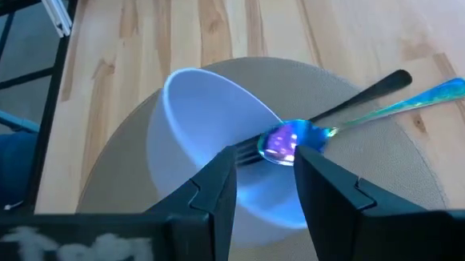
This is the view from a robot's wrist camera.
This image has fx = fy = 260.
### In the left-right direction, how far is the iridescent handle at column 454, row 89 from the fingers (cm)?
18.3 centimetres right, roughly.

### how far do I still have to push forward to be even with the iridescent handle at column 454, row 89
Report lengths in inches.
5.4 inches more.

